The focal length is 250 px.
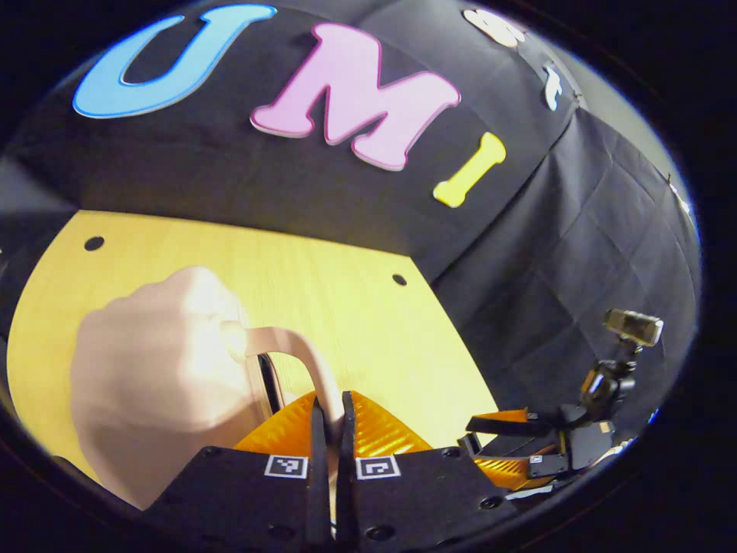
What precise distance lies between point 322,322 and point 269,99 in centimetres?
46.9

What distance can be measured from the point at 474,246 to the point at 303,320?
2.119 feet

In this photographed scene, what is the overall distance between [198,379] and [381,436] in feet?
0.313

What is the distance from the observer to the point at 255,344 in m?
0.131

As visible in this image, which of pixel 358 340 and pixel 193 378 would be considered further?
pixel 358 340

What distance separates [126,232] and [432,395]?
29.19 inches

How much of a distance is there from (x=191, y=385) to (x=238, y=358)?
3.6 cm

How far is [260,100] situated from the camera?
0.947ft

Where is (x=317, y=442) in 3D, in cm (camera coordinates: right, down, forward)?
(-1.7, 7.3, 7.3)

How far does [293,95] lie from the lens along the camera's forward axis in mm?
295

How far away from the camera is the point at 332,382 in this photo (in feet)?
0.369

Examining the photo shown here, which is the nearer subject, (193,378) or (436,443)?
(193,378)

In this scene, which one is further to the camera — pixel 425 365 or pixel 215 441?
pixel 425 365

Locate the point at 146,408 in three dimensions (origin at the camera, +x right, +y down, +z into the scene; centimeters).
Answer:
(-11.3, 8.0, 7.0)

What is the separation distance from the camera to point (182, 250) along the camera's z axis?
379 millimetres

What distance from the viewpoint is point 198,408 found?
8.5 cm

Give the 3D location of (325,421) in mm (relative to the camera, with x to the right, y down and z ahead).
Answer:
(-18, 79, 98)

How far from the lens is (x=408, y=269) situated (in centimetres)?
73.8

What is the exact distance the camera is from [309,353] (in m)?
0.123

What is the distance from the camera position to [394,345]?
1.552 ft

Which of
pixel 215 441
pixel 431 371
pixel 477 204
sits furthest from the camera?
pixel 477 204

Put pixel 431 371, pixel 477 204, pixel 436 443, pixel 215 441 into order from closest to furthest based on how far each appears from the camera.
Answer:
1. pixel 215 441
2. pixel 436 443
3. pixel 431 371
4. pixel 477 204

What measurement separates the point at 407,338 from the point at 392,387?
142 mm
